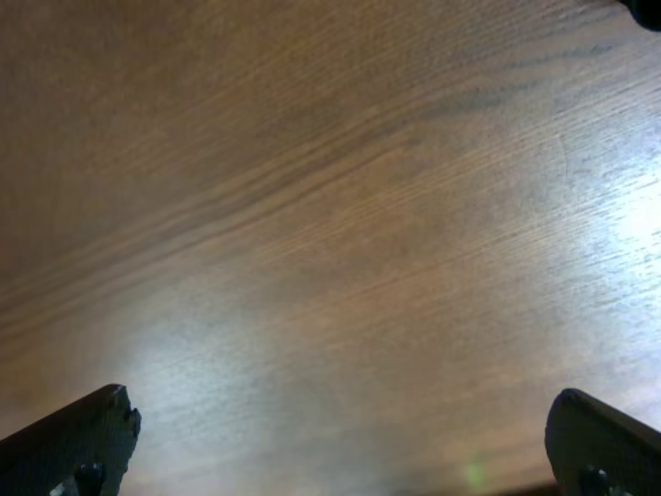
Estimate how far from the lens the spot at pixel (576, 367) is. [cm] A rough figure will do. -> 29 cm
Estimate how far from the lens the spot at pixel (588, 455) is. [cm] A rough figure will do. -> 8 cm
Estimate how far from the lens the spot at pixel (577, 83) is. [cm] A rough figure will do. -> 21 cm
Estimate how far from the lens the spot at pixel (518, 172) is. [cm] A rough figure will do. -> 23 cm
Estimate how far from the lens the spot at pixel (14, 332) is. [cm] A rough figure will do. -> 33 cm
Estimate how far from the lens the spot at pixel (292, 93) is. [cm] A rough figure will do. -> 23 cm
